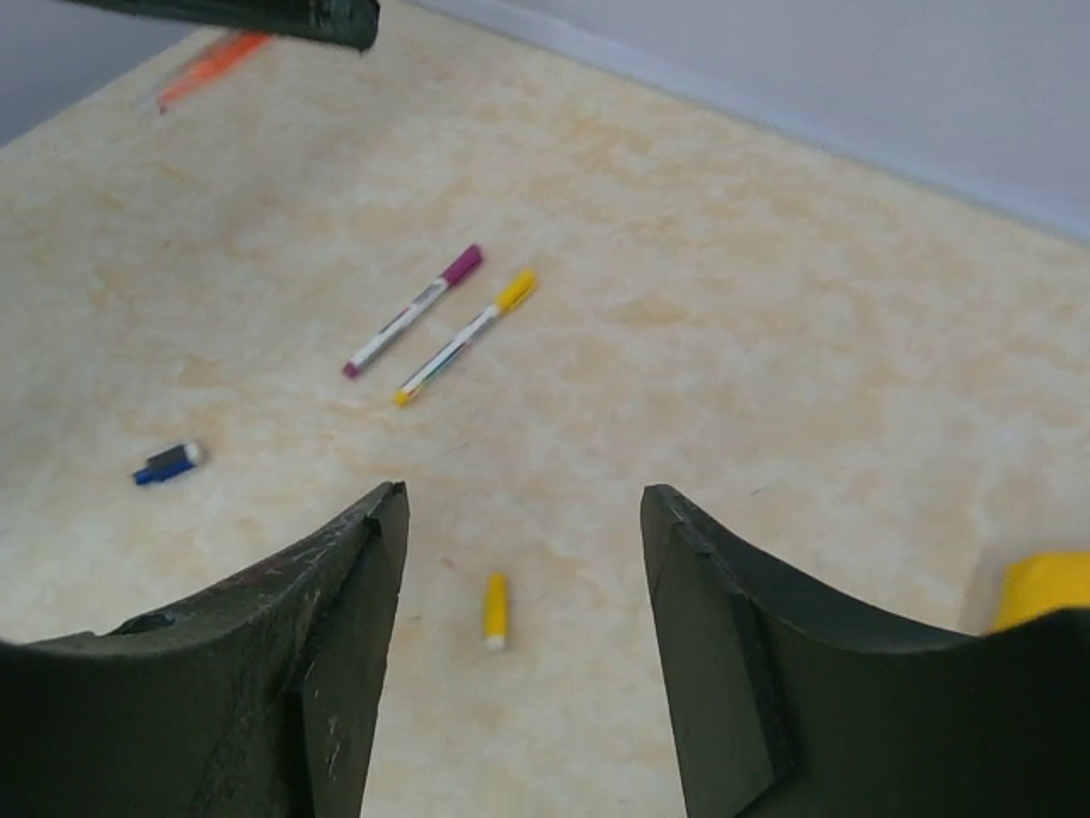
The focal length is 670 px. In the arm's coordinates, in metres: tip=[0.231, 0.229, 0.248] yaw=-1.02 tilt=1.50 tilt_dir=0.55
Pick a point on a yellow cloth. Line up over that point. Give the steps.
Yellow cloth: pixel (1043, 583)
Spot straight below the gripper: (525, 723)
Gap right in the picture: about 0.263 m
Gap up in the picture: about 0.058 m
Picture right, in the arm's axes = (cos(yaw), sin(yaw)) = (cos(-1.02), sin(-1.02)) = (0.523, -0.852)
Picture up, in the arm's axes = (-sin(yaw), cos(yaw)) = (0.852, 0.523)
Move = gap right * picture right + gap up * picture up = 0.263 * (0.523, -0.852) + 0.058 * (0.852, 0.523) = (0.187, -0.194) m
Goal = tip + move = (0.231, 0.229) + (0.187, -0.194) = (0.418, 0.035) m
Distance to move = sqrt(0.187^2 + (-0.194)^2) = 0.269 m
Lined up before the move (within 0.02 m)? 0.269 >= 0.02, so no
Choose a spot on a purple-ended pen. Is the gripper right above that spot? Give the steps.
Purple-ended pen: pixel (467, 263)
Spot straight below the gripper: (525, 723)
Gap right in the picture: about -0.048 m
Gap up in the picture: about 0.309 m
Picture right, in the arm's axes = (cos(yaw), sin(yaw)) = (cos(-1.02), sin(-1.02)) = (0.523, -0.852)
Picture up, in the arm's axes = (-sin(yaw), cos(yaw)) = (0.852, 0.523)
Move = gap right * picture right + gap up * picture up = -0.048 * (0.523, -0.852) + 0.309 * (0.852, 0.523) = (0.238, 0.203) m
Goal = tip + move = (0.231, 0.229) + (0.238, 0.203) = (0.469, 0.432) m
Distance to move = sqrt(0.238^2 + 0.203^2) = 0.313 m
Lined up (within 0.02 m)? 0.313 >= 0.02, so no
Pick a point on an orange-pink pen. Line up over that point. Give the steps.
Orange-pink pen: pixel (222, 58)
Spot straight below the gripper: (525, 723)
Gap right in the picture: about -0.099 m
Gap up in the picture: about 0.141 m
Picture right, in the arm's axes = (cos(yaw), sin(yaw)) = (cos(-1.02), sin(-1.02)) = (0.523, -0.852)
Picture up, in the arm's axes = (-sin(yaw), cos(yaw)) = (0.852, 0.523)
Move = gap right * picture right + gap up * picture up = -0.099 * (0.523, -0.852) + 0.141 * (0.852, 0.523) = (0.068, 0.158) m
Goal = tip + move = (0.231, 0.229) + (0.068, 0.158) = (0.299, 0.387) m
Distance to move = sqrt(0.068^2 + 0.158^2) = 0.172 m
Lined up before the move (within 0.02 m)? 0.172 >= 0.02, so no
